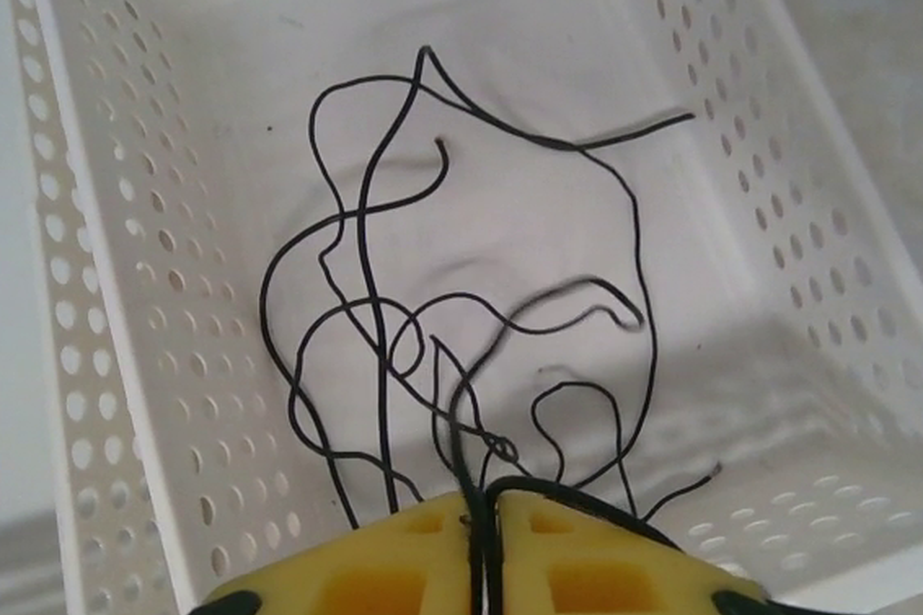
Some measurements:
> Is the gripper lined up with the white basket at [142, 307] to within 5 cm?
no
> Looking down the gripper's axis, how far ahead of the tips is the white basket at [142, 307] (cm)?
10.1 cm
